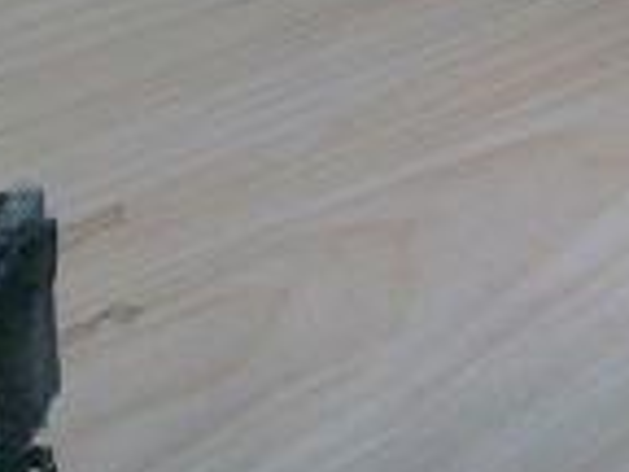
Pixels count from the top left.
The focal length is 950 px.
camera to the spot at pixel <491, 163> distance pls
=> Around 21.3 centimeters.
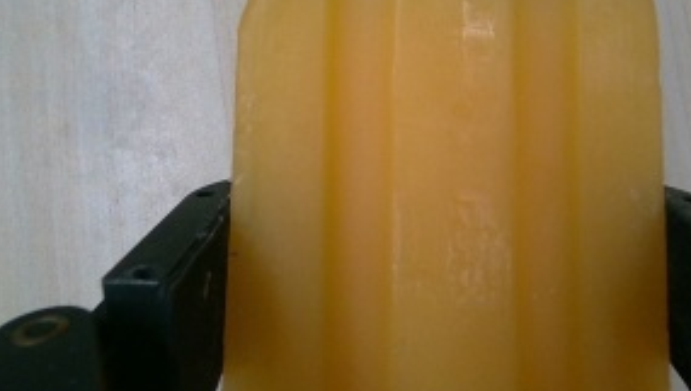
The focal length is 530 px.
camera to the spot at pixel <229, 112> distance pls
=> Around 17.5 centimeters.
